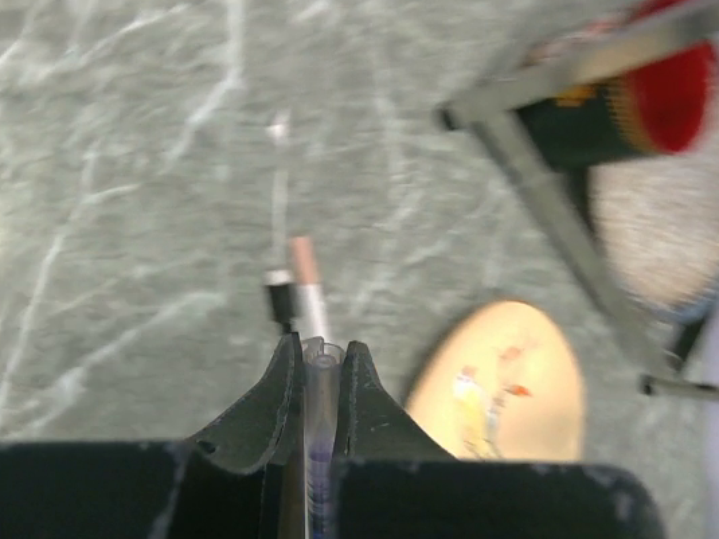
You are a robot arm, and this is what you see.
The surface at (672, 480) has a depth from the camera of 60.3 cm.
From the viewpoint of this photo, the surface at (641, 100) is 40.1 cm away.
The camera depth at the surface at (397, 164) is 38.7 cm.
In the real scene, the surface at (43, 199) and the surface at (125, 120) are separated by 6.0 cm, point to point.
Of the surface at (698, 211) and the surface at (125, 120), nearest the camera position is the surface at (125, 120).
Relative to the camera, the surface at (34, 438) sits at a depth of 25.1 cm.
